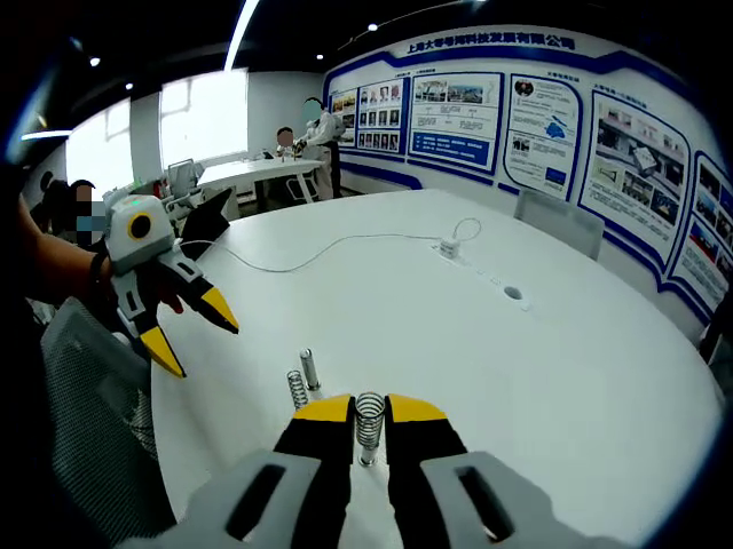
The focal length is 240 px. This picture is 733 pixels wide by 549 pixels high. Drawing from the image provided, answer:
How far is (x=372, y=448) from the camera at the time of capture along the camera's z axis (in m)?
0.143

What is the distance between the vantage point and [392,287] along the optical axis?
0.409 m

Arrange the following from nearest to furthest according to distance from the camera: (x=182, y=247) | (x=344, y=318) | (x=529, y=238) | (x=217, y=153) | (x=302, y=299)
(x=344, y=318)
(x=302, y=299)
(x=182, y=247)
(x=529, y=238)
(x=217, y=153)

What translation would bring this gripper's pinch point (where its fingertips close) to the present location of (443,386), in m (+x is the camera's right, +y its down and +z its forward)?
(0.080, 0.057, 0.125)

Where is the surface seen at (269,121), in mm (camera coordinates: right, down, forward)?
(-1861, -2968, 3438)

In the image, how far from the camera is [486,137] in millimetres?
1787

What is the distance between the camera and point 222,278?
15.99 inches

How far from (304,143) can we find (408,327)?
2.507 meters

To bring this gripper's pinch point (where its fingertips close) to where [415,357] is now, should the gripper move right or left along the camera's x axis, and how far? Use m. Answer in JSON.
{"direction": "right", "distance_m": 0.051}

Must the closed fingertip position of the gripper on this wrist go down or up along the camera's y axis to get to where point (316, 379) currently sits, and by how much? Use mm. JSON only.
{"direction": "down", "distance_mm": 41}

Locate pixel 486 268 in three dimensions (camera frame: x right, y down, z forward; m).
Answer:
(0.252, -0.032, 0.485)

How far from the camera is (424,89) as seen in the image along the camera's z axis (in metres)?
2.060

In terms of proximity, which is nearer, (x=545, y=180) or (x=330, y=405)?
(x=330, y=405)

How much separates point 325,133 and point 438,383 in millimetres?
2538

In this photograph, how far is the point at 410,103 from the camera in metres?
2.298

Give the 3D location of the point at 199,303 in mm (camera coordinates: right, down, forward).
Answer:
(-155, 19, 179)

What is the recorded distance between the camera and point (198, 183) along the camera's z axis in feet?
5.176

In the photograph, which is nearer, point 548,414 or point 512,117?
point 548,414

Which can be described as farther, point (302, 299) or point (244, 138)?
point (244, 138)

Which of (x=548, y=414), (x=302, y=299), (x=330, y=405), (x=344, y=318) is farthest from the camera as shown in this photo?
(x=302, y=299)

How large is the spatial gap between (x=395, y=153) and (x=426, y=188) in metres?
0.687

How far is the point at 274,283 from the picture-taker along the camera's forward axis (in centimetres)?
40.2

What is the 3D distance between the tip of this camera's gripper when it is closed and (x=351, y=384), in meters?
0.136

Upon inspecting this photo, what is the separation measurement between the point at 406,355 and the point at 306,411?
0.726 feet

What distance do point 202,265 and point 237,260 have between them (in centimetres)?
9.1

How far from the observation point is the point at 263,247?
1.689 feet

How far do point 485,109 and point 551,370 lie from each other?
2.375m
